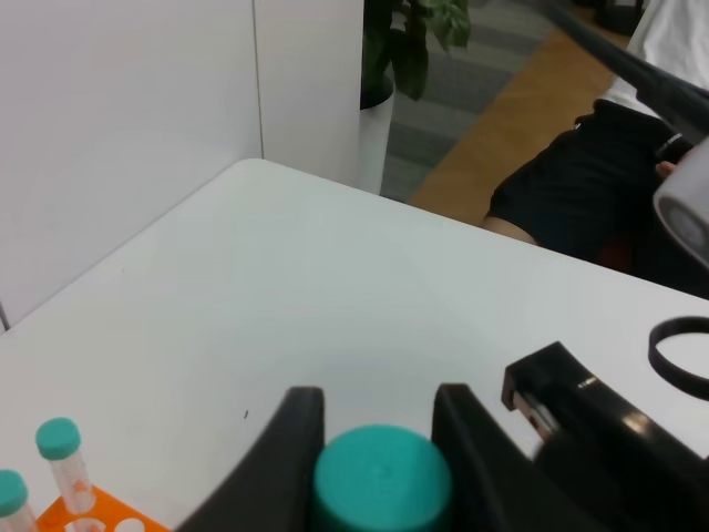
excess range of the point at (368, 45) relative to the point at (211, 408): 78.7 cm
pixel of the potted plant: (404, 43)
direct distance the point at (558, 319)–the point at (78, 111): 41.0 cm
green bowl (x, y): green bowl not found
